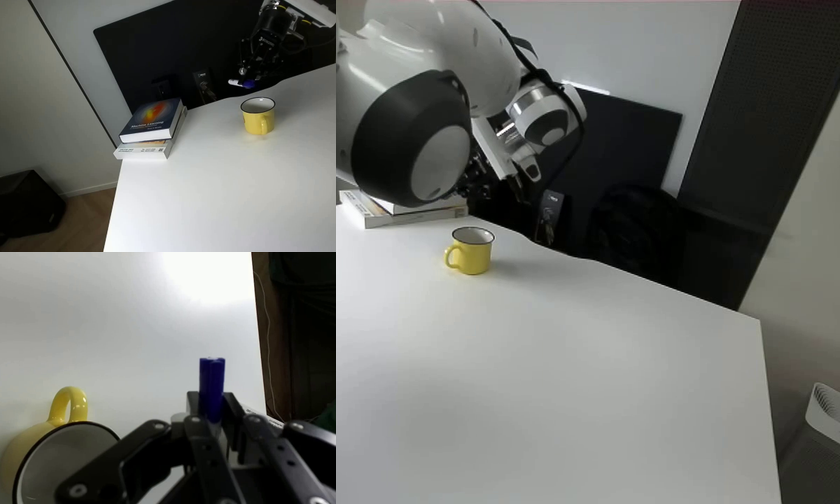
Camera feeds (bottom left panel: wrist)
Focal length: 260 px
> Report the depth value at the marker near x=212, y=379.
Its depth is about 14.6 cm.
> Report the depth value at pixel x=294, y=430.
Its depth is about 11.7 cm.
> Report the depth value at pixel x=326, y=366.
Its depth is about 246.1 cm.
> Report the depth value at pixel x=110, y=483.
Its depth is about 8.6 cm.
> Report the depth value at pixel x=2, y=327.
Its depth is about 25.5 cm.
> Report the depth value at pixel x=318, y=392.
Its depth is about 255.1 cm.
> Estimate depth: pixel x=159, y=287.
Depth: 40.4 cm.
